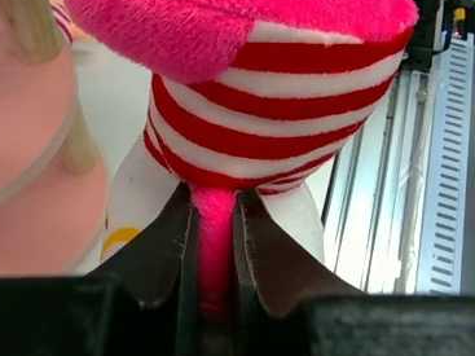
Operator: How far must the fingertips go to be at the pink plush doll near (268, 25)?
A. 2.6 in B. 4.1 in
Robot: A.
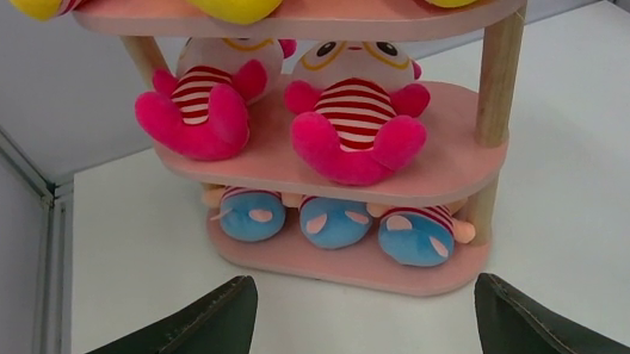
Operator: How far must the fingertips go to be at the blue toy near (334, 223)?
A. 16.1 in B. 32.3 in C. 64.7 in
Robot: A.
